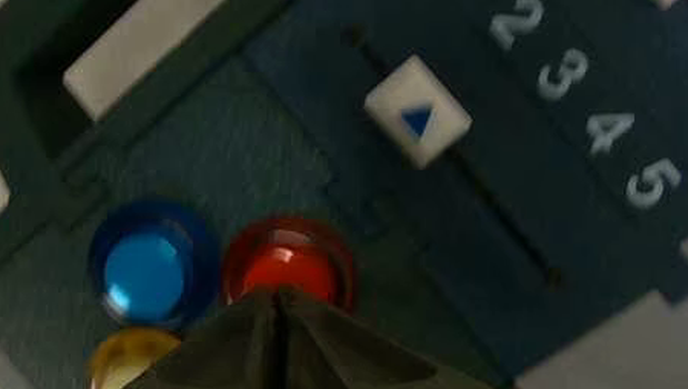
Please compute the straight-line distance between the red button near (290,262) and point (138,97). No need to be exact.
Looks like 5 cm.
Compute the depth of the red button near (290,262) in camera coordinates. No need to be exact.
Estimated at 15 cm.
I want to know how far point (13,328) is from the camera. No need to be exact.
Roughly 16 cm.
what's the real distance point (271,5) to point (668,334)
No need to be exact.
Around 11 cm, point to point.
